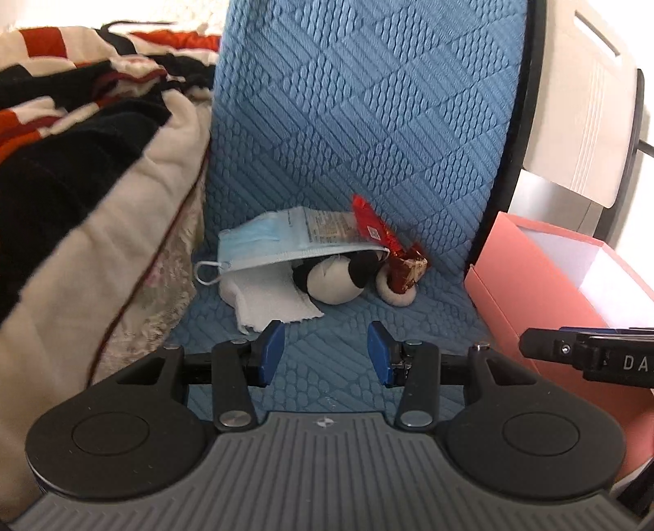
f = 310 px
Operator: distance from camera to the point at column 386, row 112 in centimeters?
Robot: 31
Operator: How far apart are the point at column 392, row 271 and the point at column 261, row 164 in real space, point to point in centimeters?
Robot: 20
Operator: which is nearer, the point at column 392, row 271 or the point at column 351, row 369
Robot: point at column 351, row 369
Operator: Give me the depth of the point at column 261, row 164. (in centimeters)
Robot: 33
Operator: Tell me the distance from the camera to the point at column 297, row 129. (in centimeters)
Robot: 32
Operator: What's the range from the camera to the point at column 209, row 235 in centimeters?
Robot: 36
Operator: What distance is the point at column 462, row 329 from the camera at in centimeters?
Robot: 32
